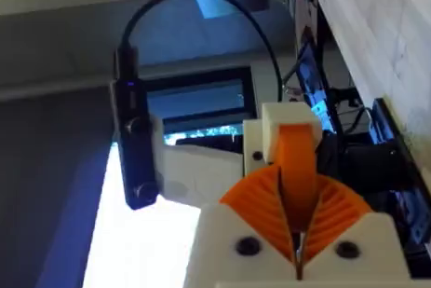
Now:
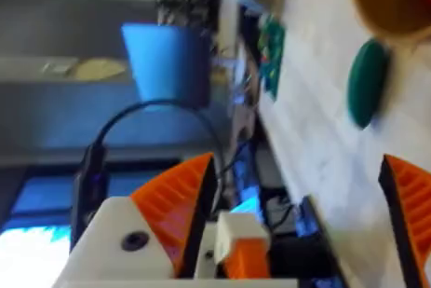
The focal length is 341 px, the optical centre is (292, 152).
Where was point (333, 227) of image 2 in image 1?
[414, 133]
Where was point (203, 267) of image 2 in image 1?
hidden
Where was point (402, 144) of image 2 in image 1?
out of view
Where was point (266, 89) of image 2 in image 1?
out of view
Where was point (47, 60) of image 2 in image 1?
out of view
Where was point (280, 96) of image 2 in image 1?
out of view
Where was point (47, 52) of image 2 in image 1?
out of view
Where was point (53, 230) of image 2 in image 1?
hidden
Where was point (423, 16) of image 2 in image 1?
out of view
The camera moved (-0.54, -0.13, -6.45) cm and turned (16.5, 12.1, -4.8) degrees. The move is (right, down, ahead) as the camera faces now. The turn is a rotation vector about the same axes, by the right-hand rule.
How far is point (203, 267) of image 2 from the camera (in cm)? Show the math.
Same point in image 1: hidden, so can't triangulate
Estimated depth ≈ 30.1 cm
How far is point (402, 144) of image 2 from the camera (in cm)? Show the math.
Same point in image 1: out of view, so can't triangulate
Estimated depth ≈ 33.2 cm
